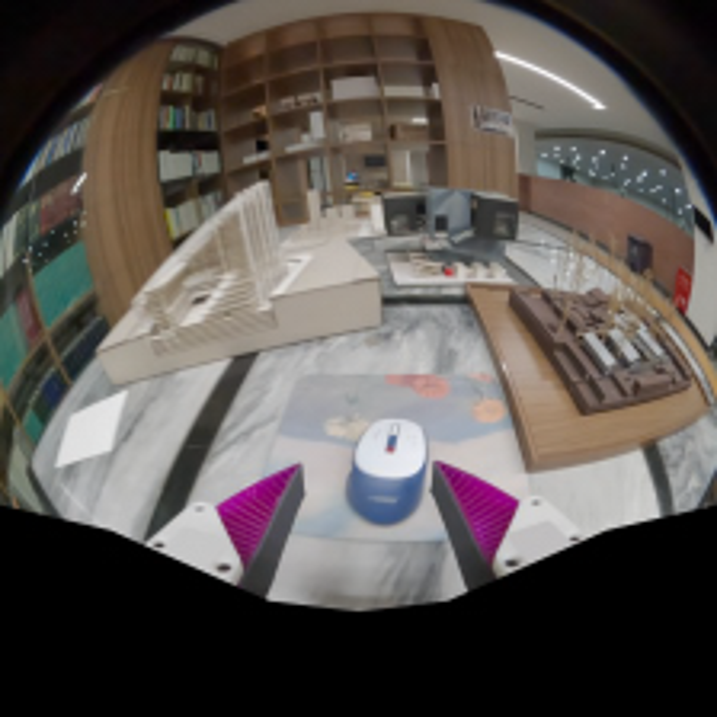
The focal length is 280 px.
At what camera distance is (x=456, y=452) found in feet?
0.830

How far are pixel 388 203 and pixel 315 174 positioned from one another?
19.397ft

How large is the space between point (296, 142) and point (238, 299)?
3153 millimetres

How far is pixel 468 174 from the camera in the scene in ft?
6.552

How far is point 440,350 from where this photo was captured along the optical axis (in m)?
0.391

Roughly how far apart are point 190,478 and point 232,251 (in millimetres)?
295

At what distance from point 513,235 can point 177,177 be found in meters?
2.351

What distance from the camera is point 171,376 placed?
40.0cm

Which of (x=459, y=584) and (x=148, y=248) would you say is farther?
(x=148, y=248)

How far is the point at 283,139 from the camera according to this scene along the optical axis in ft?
7.147

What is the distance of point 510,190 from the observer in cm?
202.9

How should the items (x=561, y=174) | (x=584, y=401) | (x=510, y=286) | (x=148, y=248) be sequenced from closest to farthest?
(x=584, y=401) → (x=510, y=286) → (x=148, y=248) → (x=561, y=174)

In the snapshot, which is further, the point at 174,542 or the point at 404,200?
the point at 404,200

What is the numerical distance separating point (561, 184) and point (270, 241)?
6.523m

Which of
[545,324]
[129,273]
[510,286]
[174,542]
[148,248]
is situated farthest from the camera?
[148,248]

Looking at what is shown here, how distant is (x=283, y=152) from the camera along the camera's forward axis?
6.812 feet

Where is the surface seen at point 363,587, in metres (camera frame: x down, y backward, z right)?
(0.175, -0.158, 0.003)

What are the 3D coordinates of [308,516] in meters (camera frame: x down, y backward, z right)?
(0.138, -0.212, -0.044)

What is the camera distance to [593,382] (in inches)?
10.11

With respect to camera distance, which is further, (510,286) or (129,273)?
(129,273)

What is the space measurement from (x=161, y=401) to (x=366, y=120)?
3310 millimetres

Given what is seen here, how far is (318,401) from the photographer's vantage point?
33.1cm

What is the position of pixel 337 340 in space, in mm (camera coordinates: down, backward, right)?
(-27, -436, -33)
